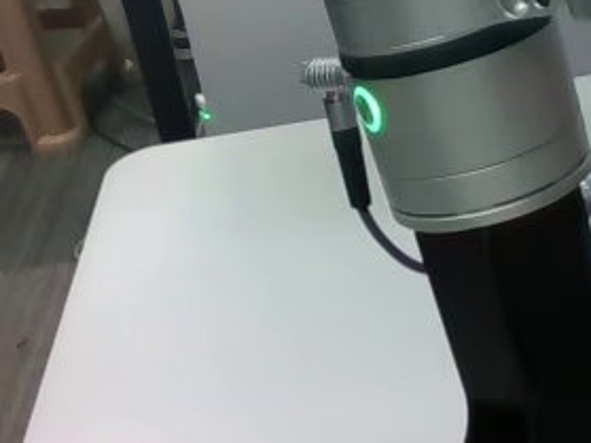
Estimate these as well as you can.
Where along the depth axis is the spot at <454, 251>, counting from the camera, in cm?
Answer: 32.3 cm
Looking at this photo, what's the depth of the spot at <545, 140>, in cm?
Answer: 31.2 cm
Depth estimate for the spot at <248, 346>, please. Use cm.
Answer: 57.2 cm
